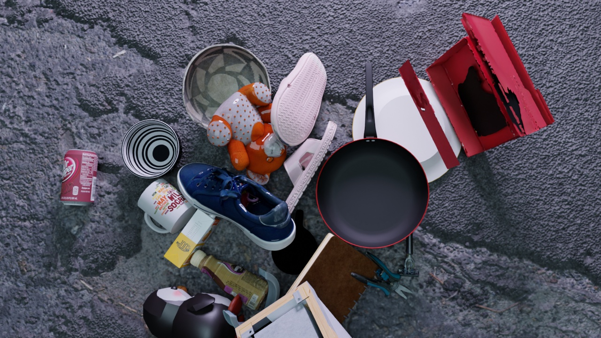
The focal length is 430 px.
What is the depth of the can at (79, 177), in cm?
90.2
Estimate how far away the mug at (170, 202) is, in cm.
88.3
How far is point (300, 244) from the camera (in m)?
0.80
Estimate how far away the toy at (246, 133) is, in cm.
83.6
